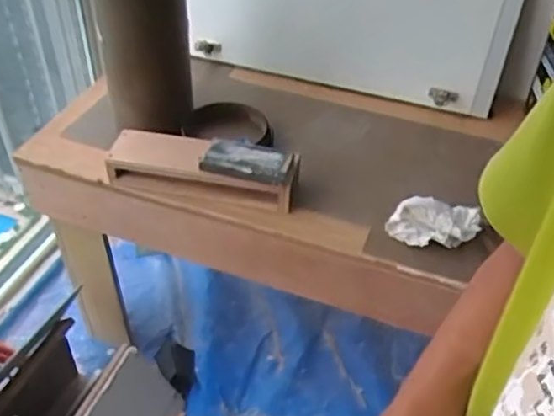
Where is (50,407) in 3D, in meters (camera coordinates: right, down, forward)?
(-0.547, 0.479, 1.433)

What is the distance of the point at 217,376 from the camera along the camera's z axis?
1.516m

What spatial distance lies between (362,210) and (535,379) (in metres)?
0.950

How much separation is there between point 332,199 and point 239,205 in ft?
0.642

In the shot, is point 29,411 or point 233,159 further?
point 29,411

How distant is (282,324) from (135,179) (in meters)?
0.721

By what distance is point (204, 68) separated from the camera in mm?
1491

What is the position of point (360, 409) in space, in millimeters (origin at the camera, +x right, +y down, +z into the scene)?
(207, 502, 1506)

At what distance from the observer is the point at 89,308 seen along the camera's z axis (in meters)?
1.445

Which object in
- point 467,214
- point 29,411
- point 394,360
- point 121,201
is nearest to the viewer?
point 467,214

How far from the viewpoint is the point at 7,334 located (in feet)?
5.298

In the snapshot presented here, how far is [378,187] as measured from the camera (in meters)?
1.214

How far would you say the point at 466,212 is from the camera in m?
1.040

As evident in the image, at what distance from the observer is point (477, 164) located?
49.18 inches

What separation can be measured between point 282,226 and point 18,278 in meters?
0.947

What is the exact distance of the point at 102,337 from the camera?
4.938 ft

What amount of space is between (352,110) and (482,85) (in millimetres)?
292

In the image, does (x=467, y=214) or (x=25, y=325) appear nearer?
(x=467, y=214)

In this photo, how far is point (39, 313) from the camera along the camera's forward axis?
1695 mm

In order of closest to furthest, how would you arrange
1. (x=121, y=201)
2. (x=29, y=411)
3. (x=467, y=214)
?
1. (x=467, y=214)
2. (x=121, y=201)
3. (x=29, y=411)

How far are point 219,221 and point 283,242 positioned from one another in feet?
0.416

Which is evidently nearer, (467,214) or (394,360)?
(467,214)

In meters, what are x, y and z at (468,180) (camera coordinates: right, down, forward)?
(0.384, -0.054, 1.238)
